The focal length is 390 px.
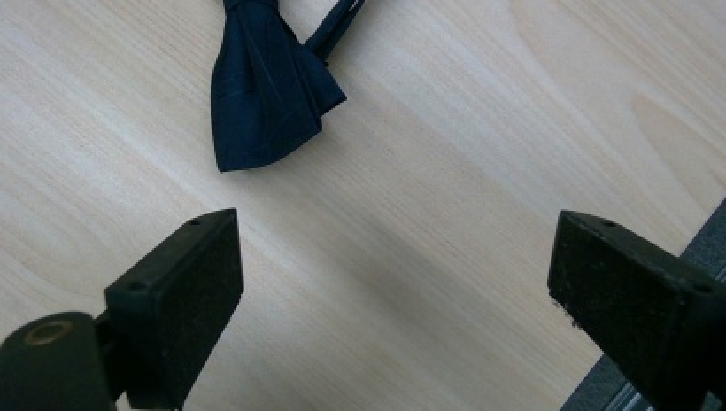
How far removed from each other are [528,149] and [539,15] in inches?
2.16

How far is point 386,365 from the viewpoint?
156mm

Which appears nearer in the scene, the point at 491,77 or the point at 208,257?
the point at 208,257

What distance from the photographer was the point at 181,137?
14.9 cm

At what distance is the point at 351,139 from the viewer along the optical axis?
153mm

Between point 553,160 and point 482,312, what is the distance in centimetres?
6.9

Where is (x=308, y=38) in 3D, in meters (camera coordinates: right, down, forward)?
(-0.020, -0.063, 0.144)

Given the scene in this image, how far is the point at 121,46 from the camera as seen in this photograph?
5.81 inches

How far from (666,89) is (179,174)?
202 millimetres

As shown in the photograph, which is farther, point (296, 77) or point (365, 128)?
point (365, 128)

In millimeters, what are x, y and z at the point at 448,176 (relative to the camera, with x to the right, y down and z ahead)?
(35, -12, 155)

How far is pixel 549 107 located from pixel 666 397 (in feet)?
0.396

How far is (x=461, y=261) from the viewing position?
0.156 m

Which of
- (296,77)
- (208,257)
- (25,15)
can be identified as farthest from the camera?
(25,15)

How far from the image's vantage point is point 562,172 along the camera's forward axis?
158 millimetres

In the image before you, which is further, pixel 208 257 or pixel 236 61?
pixel 236 61

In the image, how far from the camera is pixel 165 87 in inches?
5.86

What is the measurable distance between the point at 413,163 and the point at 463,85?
0.123 feet

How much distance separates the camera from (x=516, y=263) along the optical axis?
0.158 meters

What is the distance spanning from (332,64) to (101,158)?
9.7 centimetres

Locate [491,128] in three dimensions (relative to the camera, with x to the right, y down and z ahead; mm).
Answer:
(52, -31, 156)

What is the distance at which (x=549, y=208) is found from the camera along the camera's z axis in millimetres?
158

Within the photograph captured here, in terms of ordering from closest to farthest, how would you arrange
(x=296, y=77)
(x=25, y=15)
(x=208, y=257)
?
(x=208, y=257)
(x=296, y=77)
(x=25, y=15)
